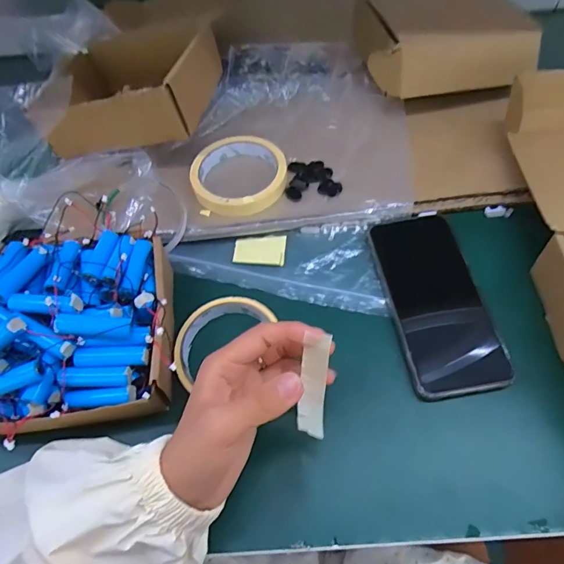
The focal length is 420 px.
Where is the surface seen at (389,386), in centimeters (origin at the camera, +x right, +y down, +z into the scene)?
(8.5, 8.3, 33.6)

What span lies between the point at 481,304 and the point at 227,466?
248mm

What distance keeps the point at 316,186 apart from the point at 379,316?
0.484 ft

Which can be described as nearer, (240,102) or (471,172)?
(471,172)

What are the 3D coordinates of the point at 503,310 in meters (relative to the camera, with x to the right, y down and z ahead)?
(0.188, 0.024, 0.358)

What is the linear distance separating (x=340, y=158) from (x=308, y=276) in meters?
0.135

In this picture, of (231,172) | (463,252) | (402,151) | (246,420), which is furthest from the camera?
(231,172)

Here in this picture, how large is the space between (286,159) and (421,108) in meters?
0.165

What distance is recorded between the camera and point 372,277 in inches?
15.32

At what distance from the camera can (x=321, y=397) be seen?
10.84 inches

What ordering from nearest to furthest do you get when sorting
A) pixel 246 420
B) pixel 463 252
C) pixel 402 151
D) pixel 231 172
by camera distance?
pixel 246 420 < pixel 463 252 < pixel 402 151 < pixel 231 172

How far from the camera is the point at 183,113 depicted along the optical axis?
39.0 centimetres

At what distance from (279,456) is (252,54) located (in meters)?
0.447

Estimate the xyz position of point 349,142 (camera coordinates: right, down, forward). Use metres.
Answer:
(0.071, -0.147, 0.444)

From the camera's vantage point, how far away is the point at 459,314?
35.7 centimetres

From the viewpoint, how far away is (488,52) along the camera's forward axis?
19.32 inches

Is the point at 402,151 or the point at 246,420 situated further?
the point at 402,151

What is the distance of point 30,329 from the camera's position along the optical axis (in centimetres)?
29.1

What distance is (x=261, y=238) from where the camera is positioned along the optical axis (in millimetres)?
416

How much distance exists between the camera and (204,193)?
40.7 cm

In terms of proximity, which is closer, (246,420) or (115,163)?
(246,420)

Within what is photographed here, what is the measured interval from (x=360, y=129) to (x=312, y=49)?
0.152m

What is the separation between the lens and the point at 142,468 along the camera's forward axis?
25.0 cm
